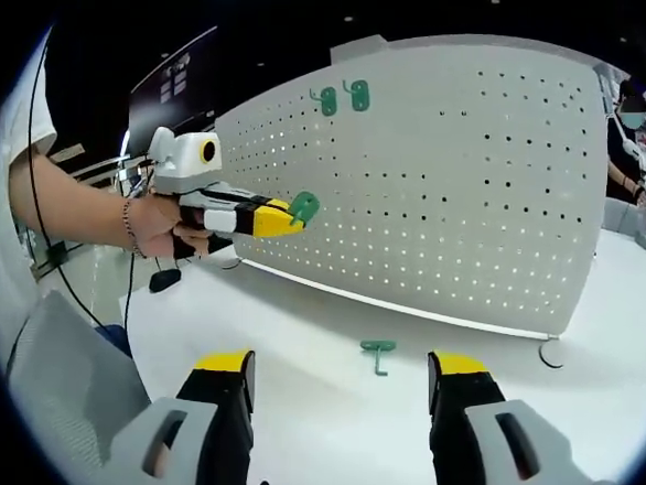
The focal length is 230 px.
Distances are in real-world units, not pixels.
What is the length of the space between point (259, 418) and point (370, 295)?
0.253 meters

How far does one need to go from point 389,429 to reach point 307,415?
8.6 cm

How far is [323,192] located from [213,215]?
190mm

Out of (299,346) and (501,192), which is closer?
(501,192)

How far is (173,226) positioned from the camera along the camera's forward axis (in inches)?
8.74

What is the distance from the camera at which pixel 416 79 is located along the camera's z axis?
0.211m

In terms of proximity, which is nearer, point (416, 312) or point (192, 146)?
point (192, 146)

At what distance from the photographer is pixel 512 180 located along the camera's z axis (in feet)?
0.617

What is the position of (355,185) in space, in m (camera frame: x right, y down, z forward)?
(0.045, -0.079, 0.317)

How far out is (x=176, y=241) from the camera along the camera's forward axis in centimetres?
24.5

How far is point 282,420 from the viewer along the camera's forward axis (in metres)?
0.189

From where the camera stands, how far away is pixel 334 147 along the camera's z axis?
12.38 inches

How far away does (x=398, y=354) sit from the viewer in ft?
0.854

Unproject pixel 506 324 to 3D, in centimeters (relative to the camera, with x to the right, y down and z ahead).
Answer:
(25.5, 11.6, 23.7)

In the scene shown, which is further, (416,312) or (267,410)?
(416,312)

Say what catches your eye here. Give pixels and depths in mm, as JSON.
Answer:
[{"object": "green plastic hook", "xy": [304, 205], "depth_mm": 224}, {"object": "white perforated mounting plate", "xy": [467, 183], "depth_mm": 224}]

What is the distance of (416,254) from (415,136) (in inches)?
6.06

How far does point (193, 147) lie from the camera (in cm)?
20.1
